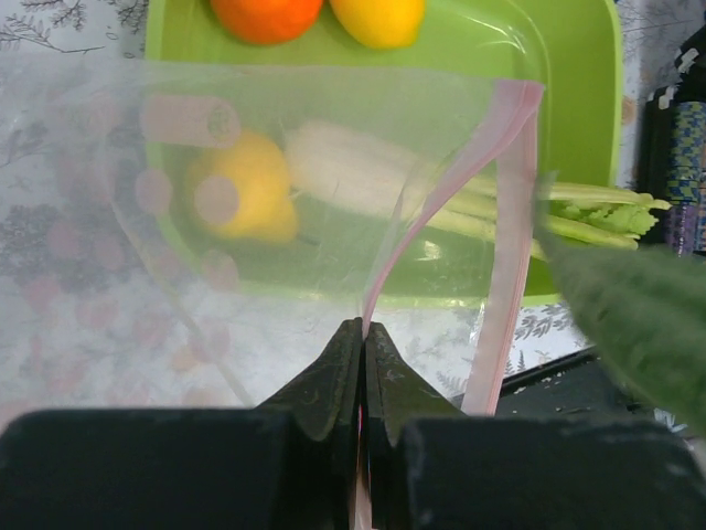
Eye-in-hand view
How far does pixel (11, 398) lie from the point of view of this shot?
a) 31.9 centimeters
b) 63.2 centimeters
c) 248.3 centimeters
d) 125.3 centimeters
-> a
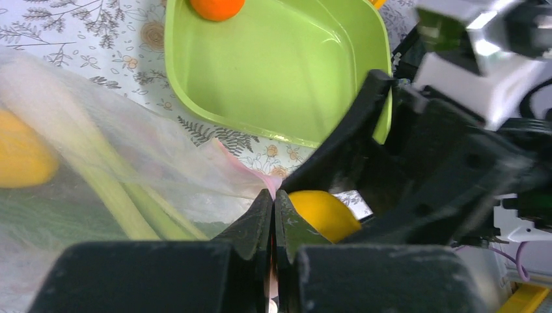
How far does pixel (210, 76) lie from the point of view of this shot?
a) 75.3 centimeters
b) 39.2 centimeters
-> b
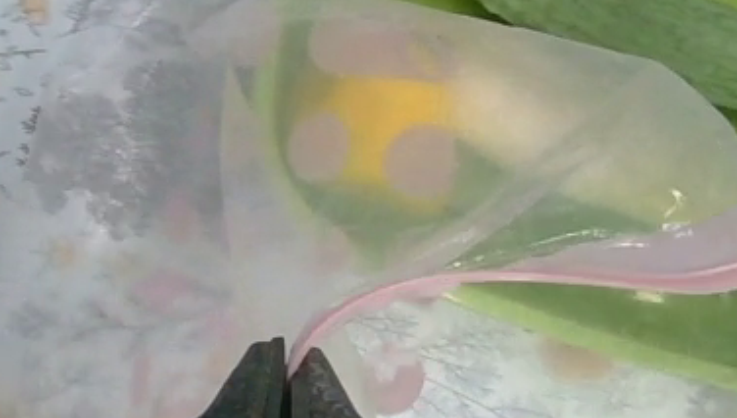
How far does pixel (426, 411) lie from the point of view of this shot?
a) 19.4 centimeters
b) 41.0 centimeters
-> b
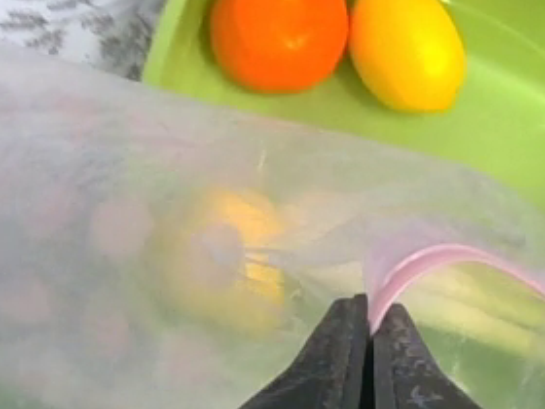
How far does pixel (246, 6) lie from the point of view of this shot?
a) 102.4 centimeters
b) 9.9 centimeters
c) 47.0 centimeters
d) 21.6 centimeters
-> c
